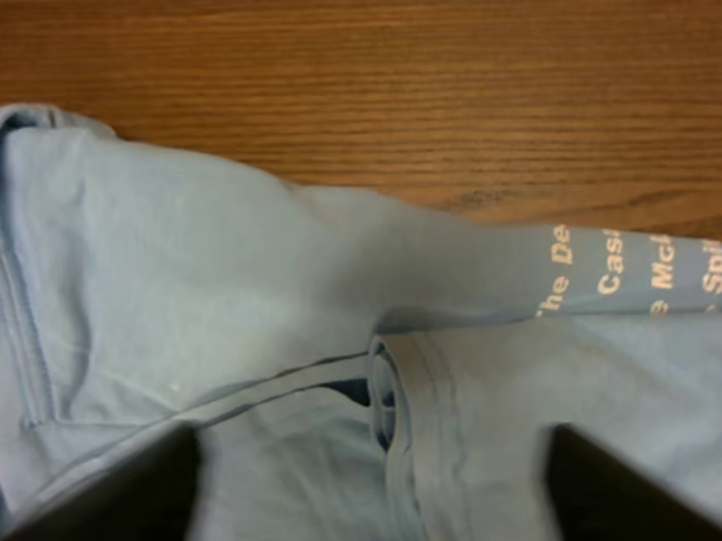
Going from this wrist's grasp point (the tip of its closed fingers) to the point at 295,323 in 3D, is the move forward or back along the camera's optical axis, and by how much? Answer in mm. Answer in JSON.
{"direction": "forward", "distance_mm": 91}

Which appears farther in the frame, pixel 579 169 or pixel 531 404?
pixel 579 169

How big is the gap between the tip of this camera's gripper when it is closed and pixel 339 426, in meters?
0.098

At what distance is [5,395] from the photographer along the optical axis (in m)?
0.179

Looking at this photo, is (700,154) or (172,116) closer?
(700,154)

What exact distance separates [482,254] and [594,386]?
0.212 ft

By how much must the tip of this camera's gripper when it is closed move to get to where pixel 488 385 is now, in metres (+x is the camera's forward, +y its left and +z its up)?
(0.077, -0.043, -0.006)

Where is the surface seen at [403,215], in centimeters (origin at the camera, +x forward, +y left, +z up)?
(18.2, -1.6, 2.0)

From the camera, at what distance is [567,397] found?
177 mm

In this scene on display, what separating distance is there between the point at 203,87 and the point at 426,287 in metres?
0.135

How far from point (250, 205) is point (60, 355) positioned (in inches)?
3.63

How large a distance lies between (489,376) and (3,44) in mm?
263

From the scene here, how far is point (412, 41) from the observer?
0.210m

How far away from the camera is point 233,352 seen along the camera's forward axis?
0.191 metres

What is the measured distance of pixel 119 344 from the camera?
0.632 ft

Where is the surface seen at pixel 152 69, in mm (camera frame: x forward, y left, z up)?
(221, 94, 91)

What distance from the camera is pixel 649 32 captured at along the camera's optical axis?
20.0 cm

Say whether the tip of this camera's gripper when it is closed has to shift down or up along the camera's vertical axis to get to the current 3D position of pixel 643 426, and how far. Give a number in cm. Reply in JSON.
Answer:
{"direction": "down", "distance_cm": 2.3}

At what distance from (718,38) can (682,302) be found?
0.114 meters

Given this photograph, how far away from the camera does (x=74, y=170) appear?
17.5 cm

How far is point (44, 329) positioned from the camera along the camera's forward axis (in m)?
0.184

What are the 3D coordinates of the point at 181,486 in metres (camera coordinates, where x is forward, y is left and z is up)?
(0.080, 0.029, -0.035)

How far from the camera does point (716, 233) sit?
19.1cm

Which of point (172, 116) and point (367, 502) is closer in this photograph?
point (367, 502)

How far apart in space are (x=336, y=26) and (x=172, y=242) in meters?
0.119
